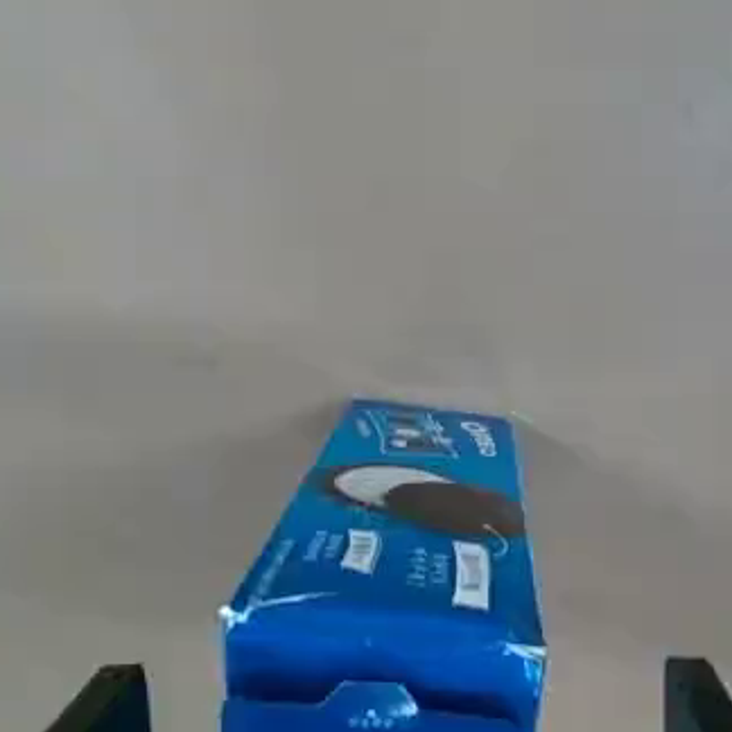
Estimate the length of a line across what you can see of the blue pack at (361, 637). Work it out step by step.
Physical span: about 5.9 cm
Opposite edges: (223, 624), (542, 655)
Apparent span = sqrt((542 - 223)^2 + (655 - 624)^2) = 321 px
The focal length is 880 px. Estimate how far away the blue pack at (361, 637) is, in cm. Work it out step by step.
Distance from the camera = focal length * physical span / apparent span = 880 * 5.9 / 321 = 16.2 cm
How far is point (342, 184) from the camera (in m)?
0.320
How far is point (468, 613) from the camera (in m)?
0.168
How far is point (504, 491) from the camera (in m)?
0.245
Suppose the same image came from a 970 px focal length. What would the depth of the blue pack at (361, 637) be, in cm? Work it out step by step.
Distance from the camera = focal length * physical span / apparent span = 970 * 5.9 / 321 = 17.8 cm
